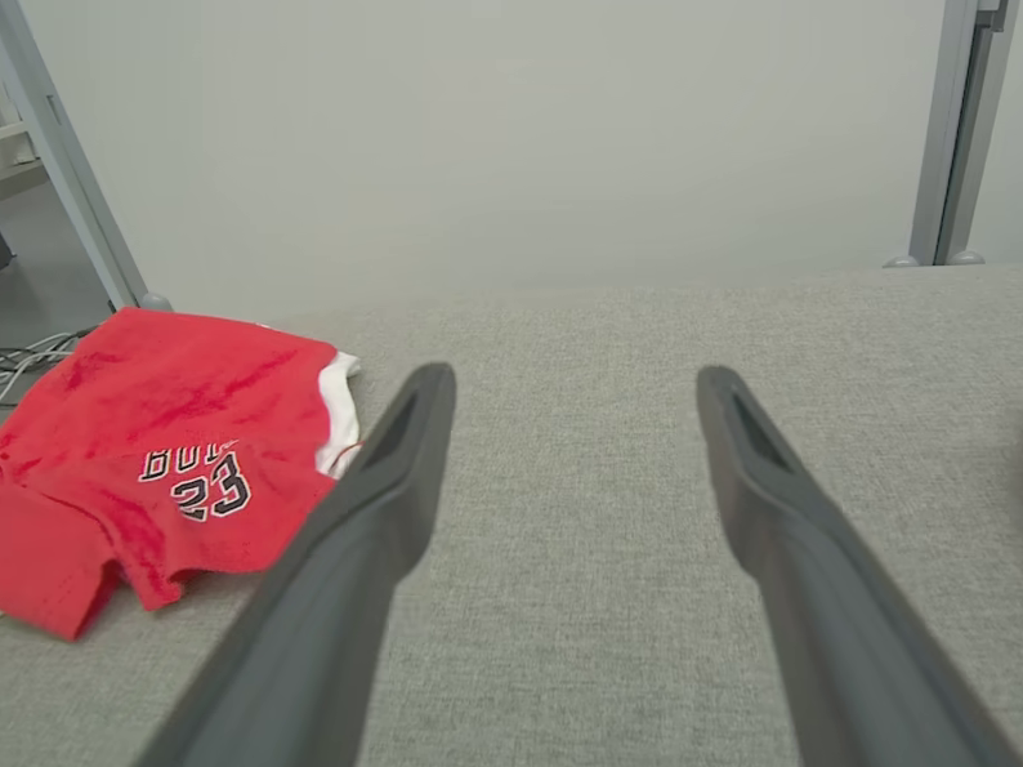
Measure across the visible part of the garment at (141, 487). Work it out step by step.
Actual size ~ 18.6 cm
Opposite edges: (33, 623), (268, 329)
Apparent size = sqrt((268 - 33)**2 + (623 - 329)**2) = 376 px
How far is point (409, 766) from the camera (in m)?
0.18
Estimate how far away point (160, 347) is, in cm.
36.9
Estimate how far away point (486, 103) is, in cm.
67.2
